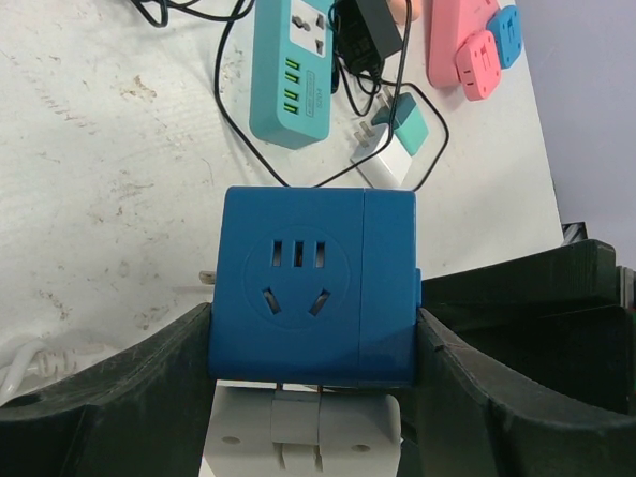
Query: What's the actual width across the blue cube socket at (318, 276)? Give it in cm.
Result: 5.9
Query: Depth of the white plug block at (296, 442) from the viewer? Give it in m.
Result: 0.134
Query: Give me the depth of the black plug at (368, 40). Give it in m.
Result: 0.369
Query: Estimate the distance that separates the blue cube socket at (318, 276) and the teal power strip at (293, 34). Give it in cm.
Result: 24.3
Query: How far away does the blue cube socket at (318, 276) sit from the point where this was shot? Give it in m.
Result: 0.135
